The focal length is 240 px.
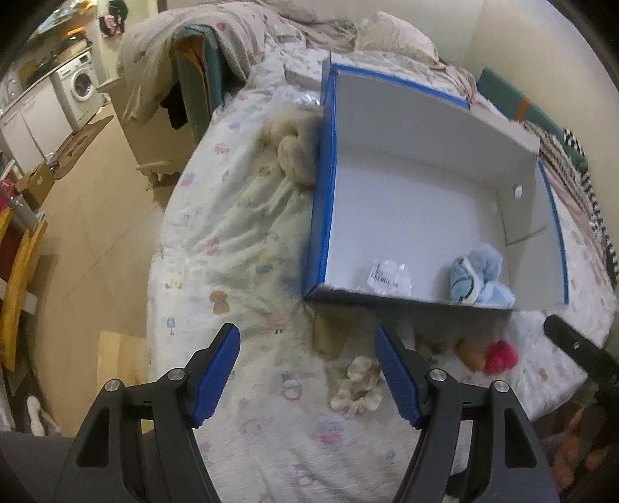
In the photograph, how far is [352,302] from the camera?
0.729 ft

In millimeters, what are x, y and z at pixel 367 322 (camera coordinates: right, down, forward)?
(65, 64, 246)

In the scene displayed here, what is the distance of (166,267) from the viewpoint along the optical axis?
0.25m

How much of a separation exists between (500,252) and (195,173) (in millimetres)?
487

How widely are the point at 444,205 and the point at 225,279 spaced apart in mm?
313

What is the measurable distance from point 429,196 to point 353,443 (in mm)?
325

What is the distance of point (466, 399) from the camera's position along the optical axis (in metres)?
0.06

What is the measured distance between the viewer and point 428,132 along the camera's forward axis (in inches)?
9.95

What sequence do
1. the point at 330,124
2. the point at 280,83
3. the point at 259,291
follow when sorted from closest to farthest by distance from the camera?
the point at 330,124, the point at 259,291, the point at 280,83

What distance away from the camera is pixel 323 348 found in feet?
0.74

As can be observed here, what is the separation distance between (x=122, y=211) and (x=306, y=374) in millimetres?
1153

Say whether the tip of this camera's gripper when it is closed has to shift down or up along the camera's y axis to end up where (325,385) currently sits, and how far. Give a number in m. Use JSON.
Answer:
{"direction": "down", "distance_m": 0.084}

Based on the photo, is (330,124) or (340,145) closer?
(330,124)

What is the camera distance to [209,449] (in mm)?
155

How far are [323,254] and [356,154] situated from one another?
22.6cm

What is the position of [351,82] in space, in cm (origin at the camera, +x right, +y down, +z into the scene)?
(4.8, -19.6, 20.2)

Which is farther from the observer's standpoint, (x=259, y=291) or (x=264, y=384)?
(x=259, y=291)

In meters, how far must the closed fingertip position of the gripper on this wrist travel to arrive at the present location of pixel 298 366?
0.11

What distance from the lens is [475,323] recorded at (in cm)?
25.5

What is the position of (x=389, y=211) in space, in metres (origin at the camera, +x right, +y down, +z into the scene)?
(0.106, -0.067, 0.291)

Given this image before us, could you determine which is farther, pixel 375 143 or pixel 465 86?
pixel 465 86

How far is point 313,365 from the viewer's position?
8.58 inches

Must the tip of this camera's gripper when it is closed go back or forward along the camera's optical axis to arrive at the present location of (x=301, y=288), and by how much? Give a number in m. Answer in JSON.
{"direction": "forward", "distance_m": 0.119}

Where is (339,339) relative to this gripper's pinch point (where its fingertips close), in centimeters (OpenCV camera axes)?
(3.3, 4.3, 10.2)

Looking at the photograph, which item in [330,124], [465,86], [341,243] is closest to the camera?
[330,124]

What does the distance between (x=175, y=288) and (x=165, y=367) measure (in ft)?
0.29

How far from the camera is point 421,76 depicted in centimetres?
70.5
